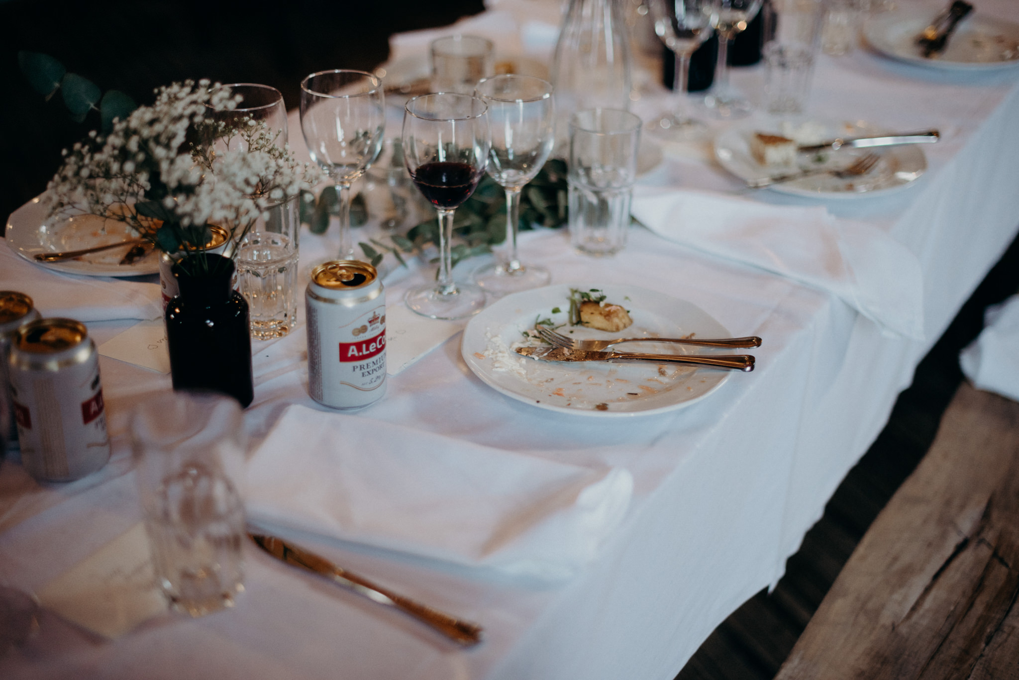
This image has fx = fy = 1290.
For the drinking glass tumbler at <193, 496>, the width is 6 cm.
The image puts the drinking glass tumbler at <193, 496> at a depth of 84 cm.
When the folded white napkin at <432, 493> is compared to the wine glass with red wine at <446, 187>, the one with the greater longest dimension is the folded white napkin.
